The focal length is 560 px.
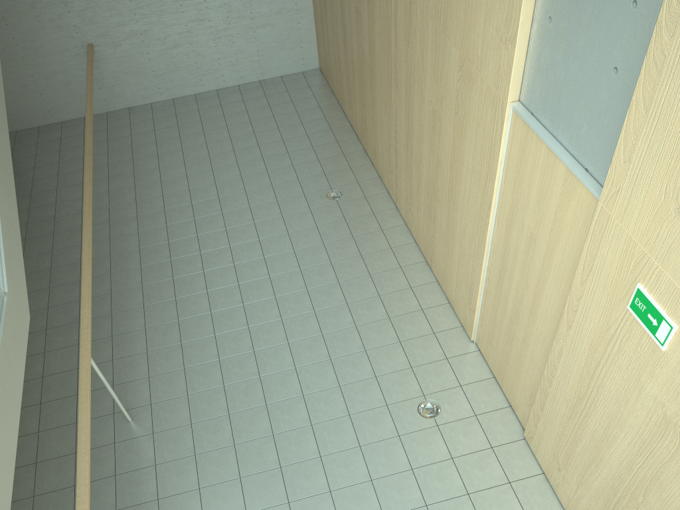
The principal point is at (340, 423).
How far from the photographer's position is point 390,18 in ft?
16.2

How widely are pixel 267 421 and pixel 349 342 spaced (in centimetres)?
109

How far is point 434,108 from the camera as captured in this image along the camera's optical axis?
4.46 meters

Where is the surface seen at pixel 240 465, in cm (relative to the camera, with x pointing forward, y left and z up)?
(445, 79, -33)

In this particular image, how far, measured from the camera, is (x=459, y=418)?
14.9 feet

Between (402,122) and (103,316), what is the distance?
3439 mm

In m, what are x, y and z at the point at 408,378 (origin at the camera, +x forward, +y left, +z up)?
(4.82, -0.58, 0.38)

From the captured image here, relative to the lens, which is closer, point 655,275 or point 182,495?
point 655,275

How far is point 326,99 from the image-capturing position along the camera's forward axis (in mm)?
7810

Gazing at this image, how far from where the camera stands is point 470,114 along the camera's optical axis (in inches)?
152

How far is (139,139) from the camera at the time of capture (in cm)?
760

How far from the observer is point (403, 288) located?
5.48 meters

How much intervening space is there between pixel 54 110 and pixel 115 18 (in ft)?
5.03

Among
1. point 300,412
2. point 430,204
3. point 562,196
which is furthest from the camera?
point 430,204

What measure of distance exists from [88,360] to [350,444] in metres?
2.04

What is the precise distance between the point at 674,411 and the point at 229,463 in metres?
3.08

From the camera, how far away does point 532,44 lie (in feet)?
10.1

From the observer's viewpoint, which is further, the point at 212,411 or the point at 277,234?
the point at 277,234

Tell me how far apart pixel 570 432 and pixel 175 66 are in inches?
301

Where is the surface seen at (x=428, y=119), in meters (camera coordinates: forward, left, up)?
(4.64, -0.73, 2.51)

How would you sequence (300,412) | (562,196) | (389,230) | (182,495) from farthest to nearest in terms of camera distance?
(389,230) → (300,412) → (182,495) → (562,196)

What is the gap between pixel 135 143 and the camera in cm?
755
